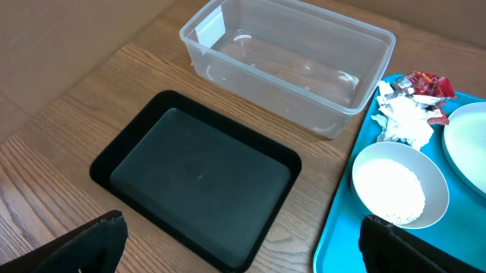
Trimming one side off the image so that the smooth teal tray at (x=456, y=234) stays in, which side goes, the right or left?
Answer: left
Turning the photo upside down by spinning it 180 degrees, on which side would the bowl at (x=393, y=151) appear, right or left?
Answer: left
